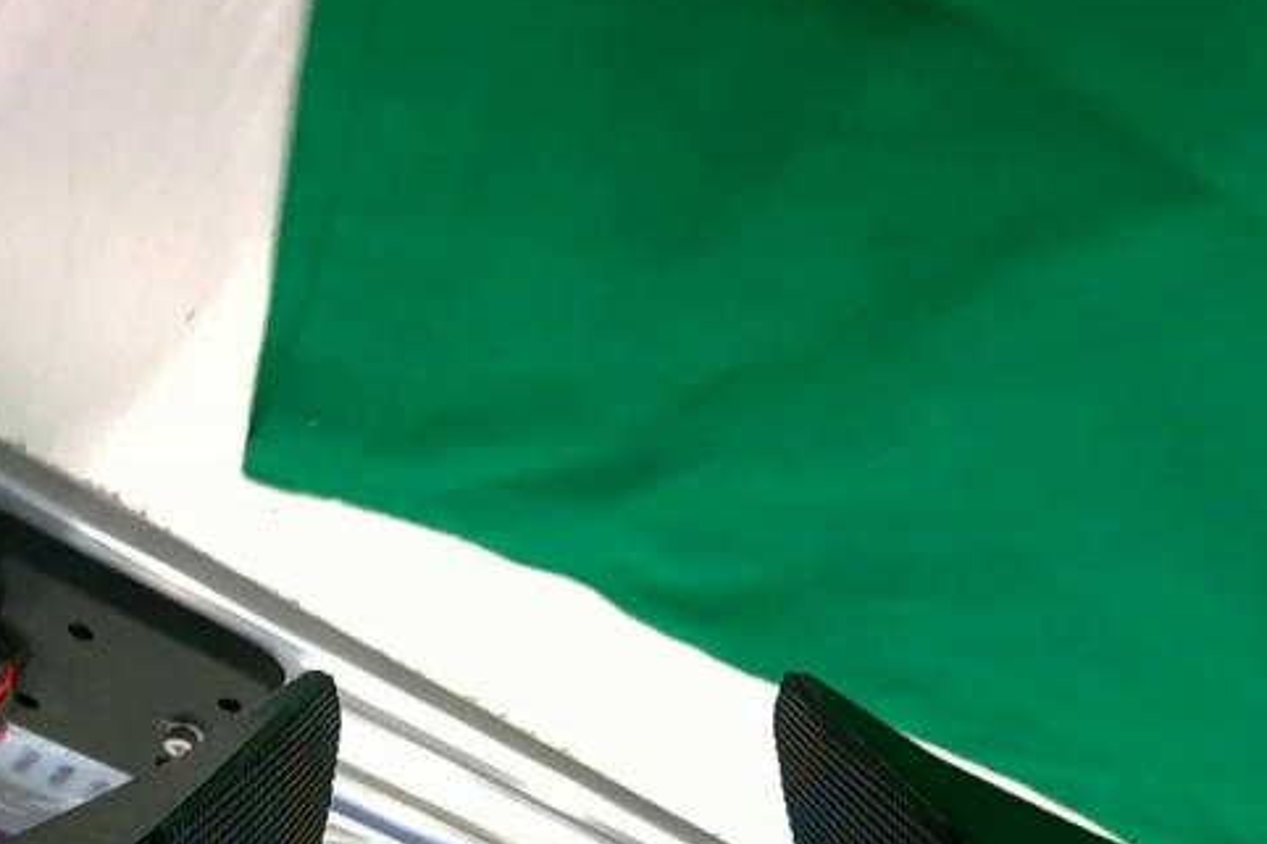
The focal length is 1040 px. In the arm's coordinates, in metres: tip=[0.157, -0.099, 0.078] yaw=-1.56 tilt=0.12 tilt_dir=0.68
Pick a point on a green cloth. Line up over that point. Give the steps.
Green cloth: at (916, 316)
Spot straight below the gripper: (582, 411)
Offset right in the image ≈ 0.057 m
Offset up in the image ≈ 0.024 m
Image right, in the arm's axes = (cos(yaw), sin(yaw)) = (cos(-1.56), sin(-1.56)) = (0.011, -1.000)
Image up, in the arm's axes = (-sin(yaw), cos(yaw)) = (1.000, 0.011)
Move = offset right × image right + offset up × image up = 0.057 × (0.011, -1.000) + 0.024 × (1.000, 0.011) = (0.025, -0.057) m
Target = tip + move = (0.157, -0.099) + (0.025, -0.057) = (0.182, -0.156) m
Length of the move = √(0.025² + (-0.057)²) = 0.062 m
Lined up already (within 0.02 m)? 0.062 ≥ 0.02, so no
